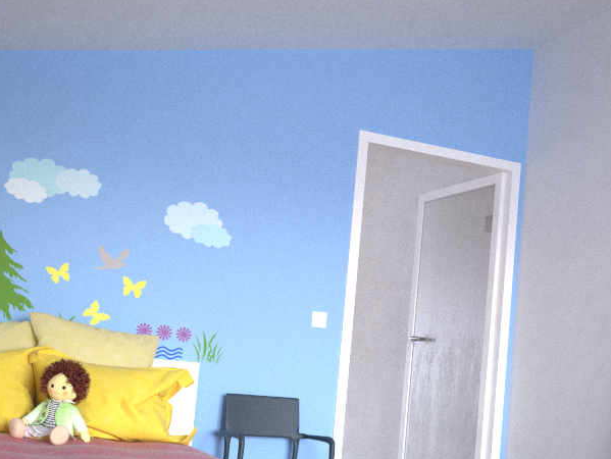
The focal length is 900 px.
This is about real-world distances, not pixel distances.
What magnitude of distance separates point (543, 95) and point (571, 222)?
87 cm

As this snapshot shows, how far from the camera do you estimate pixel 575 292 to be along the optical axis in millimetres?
4634

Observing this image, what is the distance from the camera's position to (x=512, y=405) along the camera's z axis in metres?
5.01

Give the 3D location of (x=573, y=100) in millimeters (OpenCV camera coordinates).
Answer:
(1465, -703, 4930)

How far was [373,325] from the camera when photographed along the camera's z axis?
273 inches

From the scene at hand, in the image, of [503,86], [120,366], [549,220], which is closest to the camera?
[120,366]

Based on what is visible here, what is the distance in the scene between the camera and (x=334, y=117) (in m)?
4.88

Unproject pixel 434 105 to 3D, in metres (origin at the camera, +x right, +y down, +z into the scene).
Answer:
(0.72, -0.69, 5.11)

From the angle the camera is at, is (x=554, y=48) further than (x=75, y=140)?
Yes

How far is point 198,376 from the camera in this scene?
175 inches

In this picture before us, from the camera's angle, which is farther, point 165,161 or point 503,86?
point 503,86

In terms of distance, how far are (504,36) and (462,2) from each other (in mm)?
759

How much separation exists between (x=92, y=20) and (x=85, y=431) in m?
1.78

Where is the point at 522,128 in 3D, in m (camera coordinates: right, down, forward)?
(1.27, -0.59, 5.30)

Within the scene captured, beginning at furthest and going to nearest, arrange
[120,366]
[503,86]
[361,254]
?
[361,254] > [503,86] > [120,366]

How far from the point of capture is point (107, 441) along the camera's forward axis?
3.50 meters

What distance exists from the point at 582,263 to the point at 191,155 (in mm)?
2075

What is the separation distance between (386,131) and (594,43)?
1.20 m

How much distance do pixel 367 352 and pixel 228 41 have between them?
10.4 ft

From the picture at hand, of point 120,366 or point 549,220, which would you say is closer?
point 120,366

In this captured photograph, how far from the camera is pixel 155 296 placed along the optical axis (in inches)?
175

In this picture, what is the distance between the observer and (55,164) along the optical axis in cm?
435

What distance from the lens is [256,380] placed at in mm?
4558
